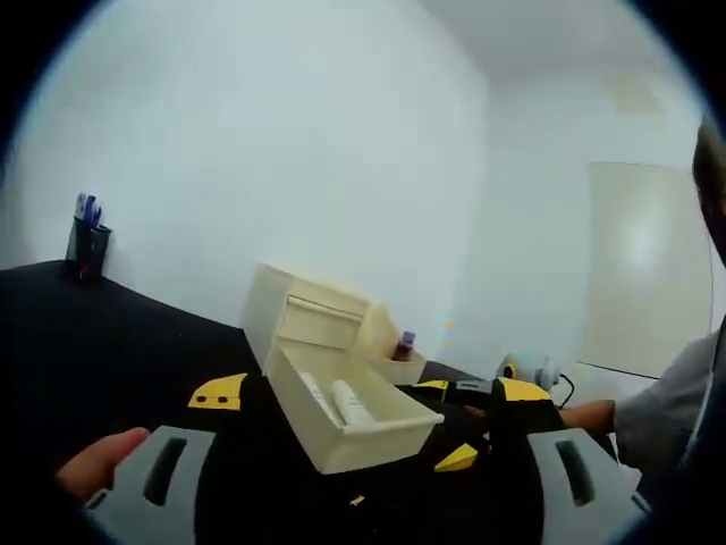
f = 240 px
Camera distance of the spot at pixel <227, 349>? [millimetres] 319
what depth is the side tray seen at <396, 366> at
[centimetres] 43.6
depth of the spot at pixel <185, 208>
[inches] 14.0
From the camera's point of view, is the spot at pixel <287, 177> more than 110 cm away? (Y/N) N
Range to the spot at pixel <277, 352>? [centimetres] 27.8
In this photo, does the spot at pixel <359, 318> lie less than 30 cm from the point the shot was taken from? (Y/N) N
